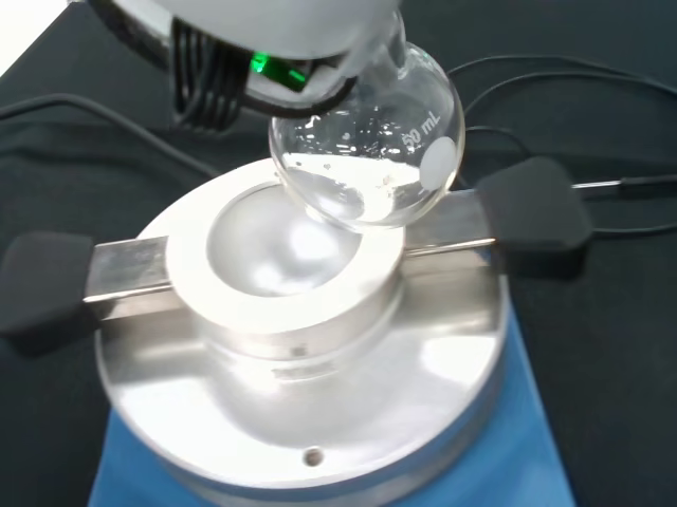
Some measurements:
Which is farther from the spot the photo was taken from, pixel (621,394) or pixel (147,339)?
Pixel (621,394)
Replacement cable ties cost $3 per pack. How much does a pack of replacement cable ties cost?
$3 per pack
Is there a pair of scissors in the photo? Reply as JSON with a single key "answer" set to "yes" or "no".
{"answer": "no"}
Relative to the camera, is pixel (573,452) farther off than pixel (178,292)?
Yes
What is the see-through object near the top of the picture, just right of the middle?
A round-bottom glass flask
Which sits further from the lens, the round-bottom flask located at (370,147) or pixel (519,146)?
Pixel (519,146)
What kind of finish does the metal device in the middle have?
Smooth and shiny
